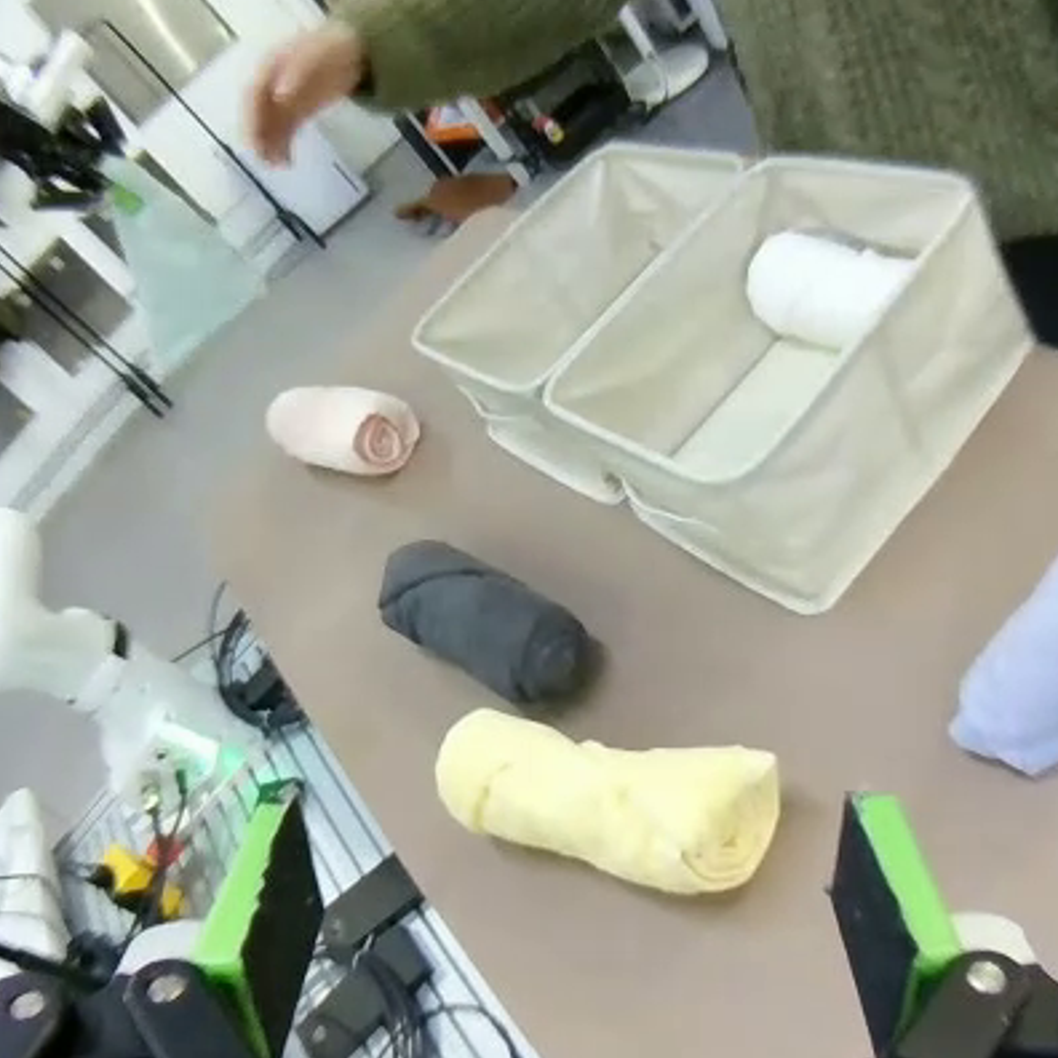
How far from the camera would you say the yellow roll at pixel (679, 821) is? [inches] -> 19.7 in
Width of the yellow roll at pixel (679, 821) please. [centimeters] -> 7.1 cm
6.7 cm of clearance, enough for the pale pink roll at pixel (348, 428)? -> no
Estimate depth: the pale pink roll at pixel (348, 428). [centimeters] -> 96.5 cm
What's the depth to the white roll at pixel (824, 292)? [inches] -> 27.5 in
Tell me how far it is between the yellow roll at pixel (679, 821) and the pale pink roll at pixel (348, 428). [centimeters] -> 60.5 cm
